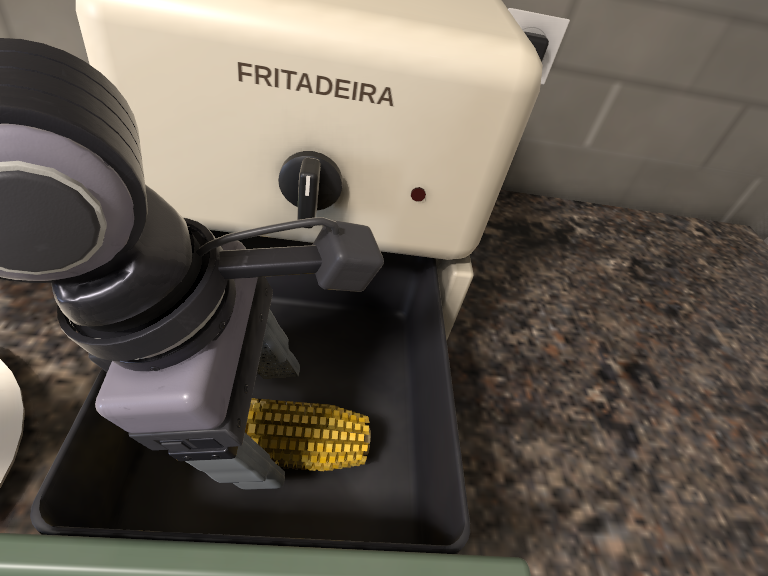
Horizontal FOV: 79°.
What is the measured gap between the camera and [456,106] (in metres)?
0.268

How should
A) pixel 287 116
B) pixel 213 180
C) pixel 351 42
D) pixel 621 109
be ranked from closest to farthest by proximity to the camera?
pixel 351 42 → pixel 287 116 → pixel 213 180 → pixel 621 109

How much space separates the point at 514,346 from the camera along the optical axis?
1.706ft

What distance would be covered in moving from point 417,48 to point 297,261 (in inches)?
5.43

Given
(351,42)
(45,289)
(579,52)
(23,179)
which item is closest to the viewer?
(23,179)

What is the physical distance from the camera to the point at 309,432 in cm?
31.9

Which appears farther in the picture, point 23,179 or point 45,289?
point 45,289

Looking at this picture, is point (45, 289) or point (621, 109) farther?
point (621, 109)

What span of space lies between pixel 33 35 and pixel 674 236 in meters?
0.952

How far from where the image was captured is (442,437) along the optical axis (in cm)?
29.7

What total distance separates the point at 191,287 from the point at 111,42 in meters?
0.150

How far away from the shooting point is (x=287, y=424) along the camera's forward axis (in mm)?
322

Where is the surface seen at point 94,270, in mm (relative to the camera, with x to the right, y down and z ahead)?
(-100, -6, 161)

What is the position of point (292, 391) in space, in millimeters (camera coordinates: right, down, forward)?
(-76, 86, 388)

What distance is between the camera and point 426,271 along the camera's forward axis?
1.327ft

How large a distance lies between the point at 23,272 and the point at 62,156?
0.135 ft

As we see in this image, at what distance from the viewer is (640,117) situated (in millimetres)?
678

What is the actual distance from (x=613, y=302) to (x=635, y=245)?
0.158 m

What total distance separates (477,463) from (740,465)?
10.66 inches

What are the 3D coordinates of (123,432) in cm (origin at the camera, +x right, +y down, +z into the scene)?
(-16.8, 9.3, 30.2)

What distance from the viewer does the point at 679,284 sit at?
65.6cm

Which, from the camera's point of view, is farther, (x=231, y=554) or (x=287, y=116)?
(x=287, y=116)

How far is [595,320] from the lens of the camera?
0.573 m
